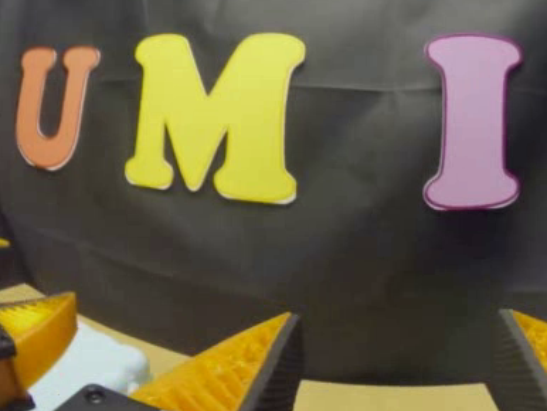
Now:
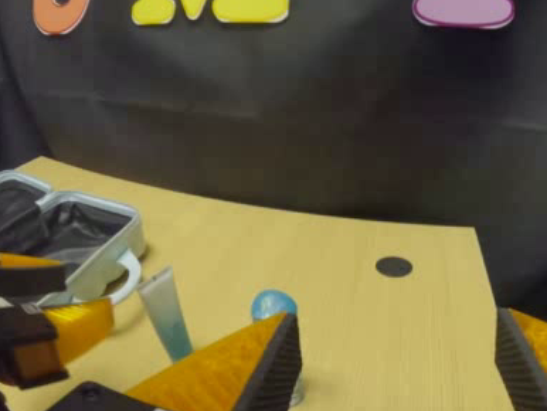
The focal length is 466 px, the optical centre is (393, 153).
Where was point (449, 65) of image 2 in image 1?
[457, 243]
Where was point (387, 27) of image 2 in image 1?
[397, 213]
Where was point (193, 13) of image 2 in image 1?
[193, 184]
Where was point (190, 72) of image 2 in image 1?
[191, 241]
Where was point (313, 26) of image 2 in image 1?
[322, 210]
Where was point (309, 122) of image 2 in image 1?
[318, 299]
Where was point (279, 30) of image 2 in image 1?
[286, 212]
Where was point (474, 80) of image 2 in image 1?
[482, 252]
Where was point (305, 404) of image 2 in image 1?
out of view
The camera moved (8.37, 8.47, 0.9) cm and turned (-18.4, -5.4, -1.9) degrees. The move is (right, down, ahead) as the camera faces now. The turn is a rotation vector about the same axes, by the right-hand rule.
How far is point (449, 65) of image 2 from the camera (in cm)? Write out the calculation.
Match in image 1: (457, 243)
Lens distortion: too large to triangulate
Estimated depth ~ 72.3 cm
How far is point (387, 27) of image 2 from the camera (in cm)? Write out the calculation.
Match in image 1: (397, 213)
Lens distortion: too large to triangulate
Estimated depth ~ 71.0 cm
